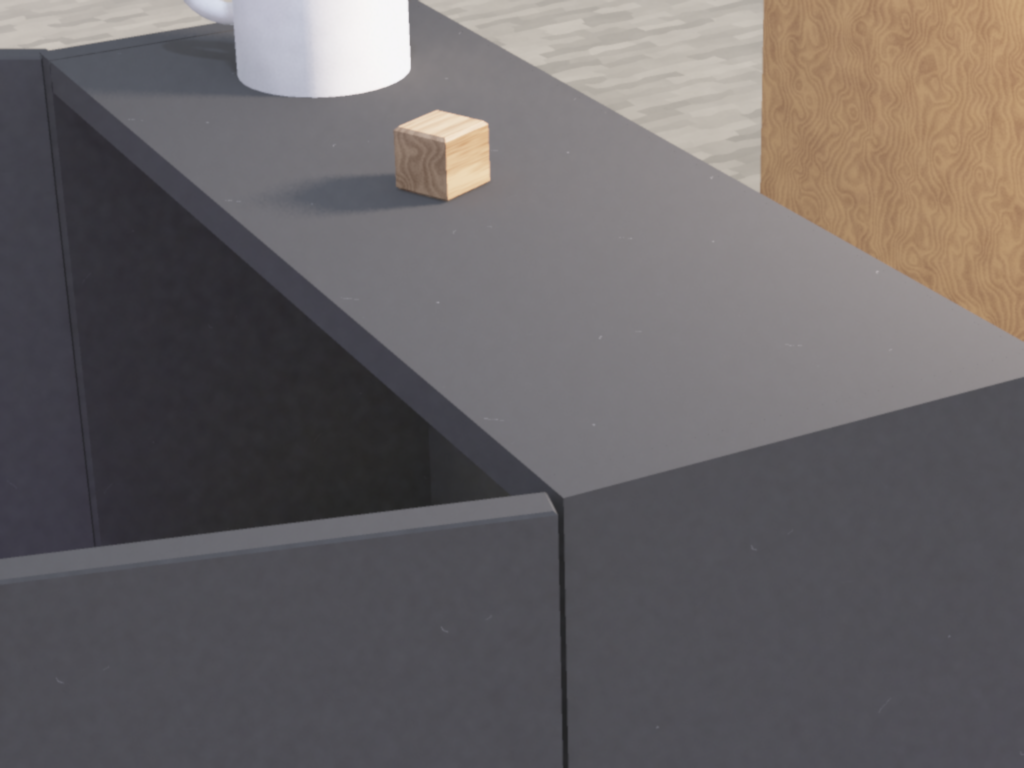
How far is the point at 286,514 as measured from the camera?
49.67 inches

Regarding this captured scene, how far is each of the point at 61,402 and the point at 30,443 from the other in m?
0.028

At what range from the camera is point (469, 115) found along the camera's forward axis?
103.2 cm

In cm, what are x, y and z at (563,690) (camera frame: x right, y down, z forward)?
(1.6, 9.2, 74.9)

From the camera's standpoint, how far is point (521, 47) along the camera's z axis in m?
4.255

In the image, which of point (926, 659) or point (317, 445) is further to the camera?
point (317, 445)

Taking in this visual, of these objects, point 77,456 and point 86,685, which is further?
point 77,456

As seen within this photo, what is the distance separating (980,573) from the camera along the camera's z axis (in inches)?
31.88

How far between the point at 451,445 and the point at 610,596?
1.716ft

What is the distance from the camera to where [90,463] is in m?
1.202

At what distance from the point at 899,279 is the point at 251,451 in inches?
18.32

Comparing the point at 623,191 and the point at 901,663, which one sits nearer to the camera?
the point at 901,663

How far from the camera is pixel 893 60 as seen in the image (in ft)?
5.216

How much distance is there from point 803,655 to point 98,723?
224 millimetres

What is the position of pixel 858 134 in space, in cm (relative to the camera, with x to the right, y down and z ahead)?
(22.9, -16.5, 164.0)

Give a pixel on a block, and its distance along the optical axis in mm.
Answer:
(441, 155), 933 mm

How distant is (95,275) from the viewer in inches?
45.80

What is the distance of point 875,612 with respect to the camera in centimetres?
79.4
